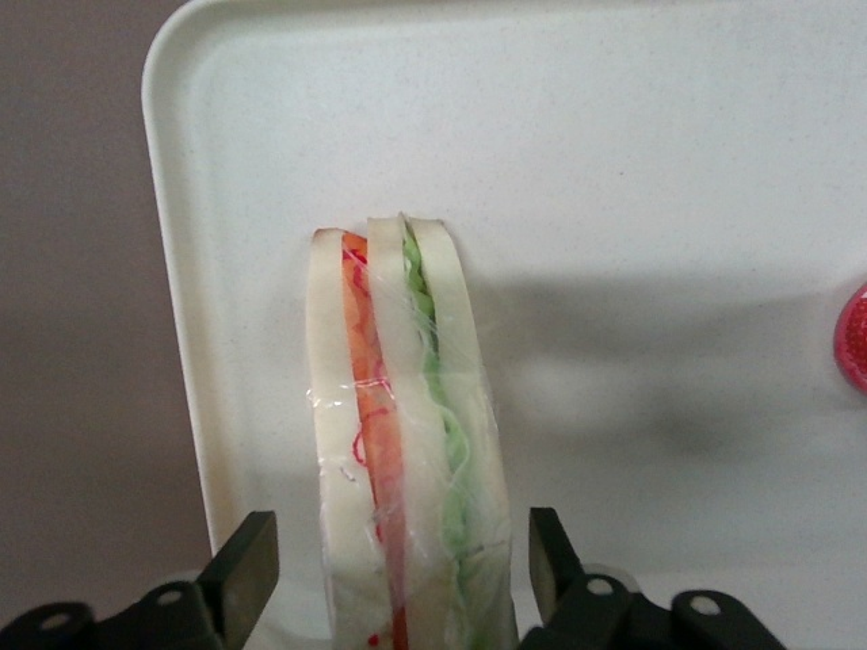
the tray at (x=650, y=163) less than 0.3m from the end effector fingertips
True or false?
True
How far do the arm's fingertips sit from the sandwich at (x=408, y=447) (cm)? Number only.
3.8
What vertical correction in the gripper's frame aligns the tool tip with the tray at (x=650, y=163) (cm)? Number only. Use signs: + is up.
10.6
